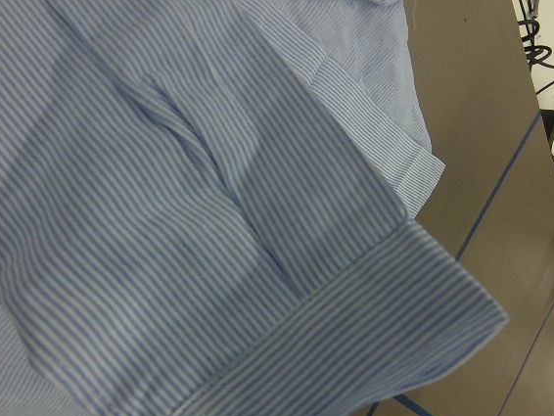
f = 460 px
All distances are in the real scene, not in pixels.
Pixel <371, 21> from pixel <145, 174>, distance?
9.1 inches

Estimate how far pixel <447, 106> lies from pixel <262, 167> in the physical scene.
11.9 inches

Can you estimate how far pixel <412, 69> is from pixel <222, 10>?
8.4 inches

In terms of depth, which comes first from the camera: pixel <222, 10> or pixel <145, 174>?
Pixel <145, 174>

